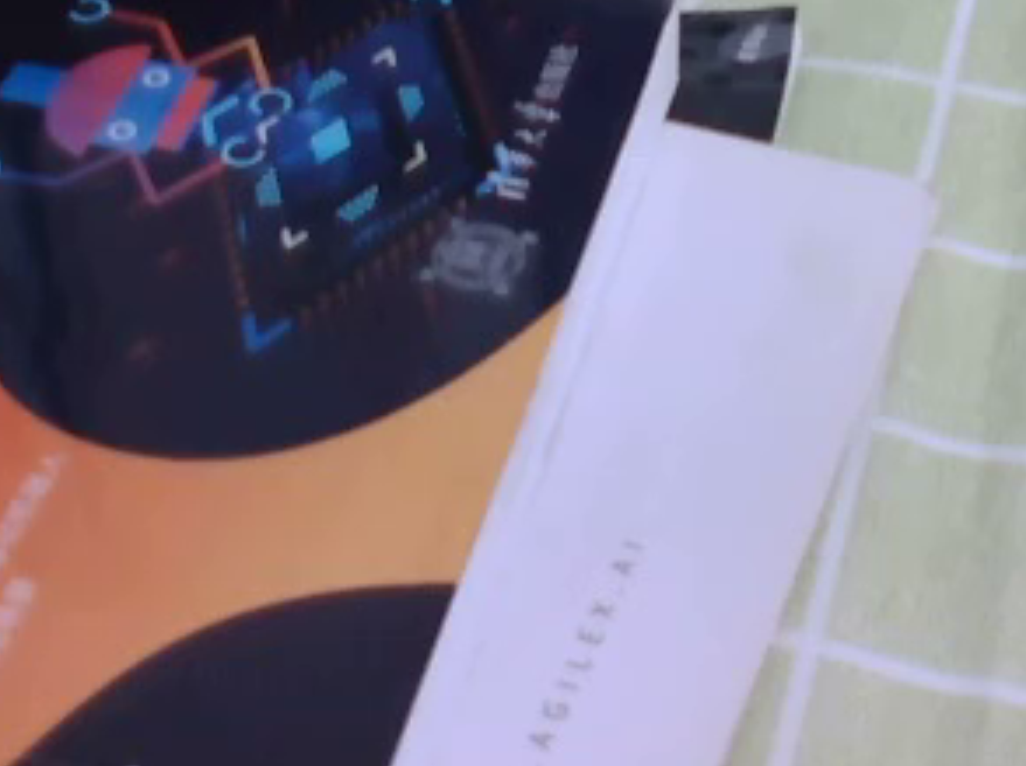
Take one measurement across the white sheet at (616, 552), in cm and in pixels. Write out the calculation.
Real span: about 4.1 cm
Edges: (491, 506), (780, 613)
Apparent span = sqrt((780 - 491)^2 + (613 - 506)^2) = 308 px
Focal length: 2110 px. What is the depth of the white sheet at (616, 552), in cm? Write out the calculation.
Depth = focal length * real span / apparent span = 2110 * 4.1 / 308 = 28.1 cm
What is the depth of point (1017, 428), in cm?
30.7
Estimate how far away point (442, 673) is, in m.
0.256
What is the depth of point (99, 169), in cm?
30.6
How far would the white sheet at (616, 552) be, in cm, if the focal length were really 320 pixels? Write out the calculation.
Depth = focal length * real span / apparent span = 320 * 4.1 / 308 = 4.3 cm
